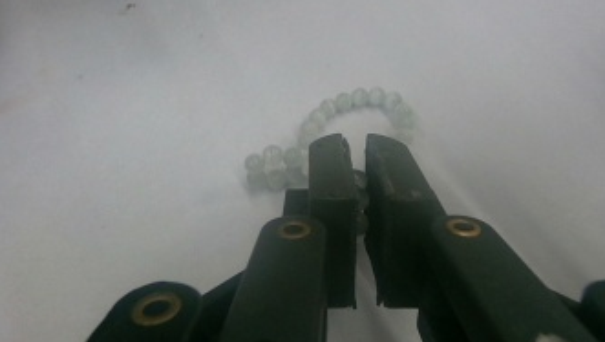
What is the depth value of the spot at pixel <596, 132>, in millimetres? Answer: 122 millimetres
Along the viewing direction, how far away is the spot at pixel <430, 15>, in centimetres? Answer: 15.5 centimetres
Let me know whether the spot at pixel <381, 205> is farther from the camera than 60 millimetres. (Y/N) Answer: Y
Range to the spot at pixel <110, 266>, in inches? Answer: 4.4 inches
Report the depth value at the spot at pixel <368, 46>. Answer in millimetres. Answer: 148 millimetres
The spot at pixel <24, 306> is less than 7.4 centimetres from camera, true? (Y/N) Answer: N
